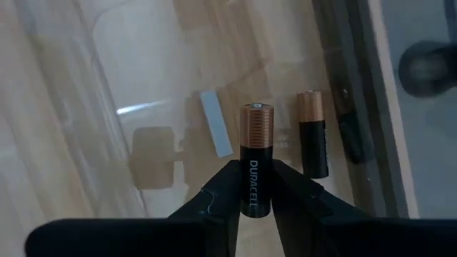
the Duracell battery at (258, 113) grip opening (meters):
0.013
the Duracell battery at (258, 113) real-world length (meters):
0.047
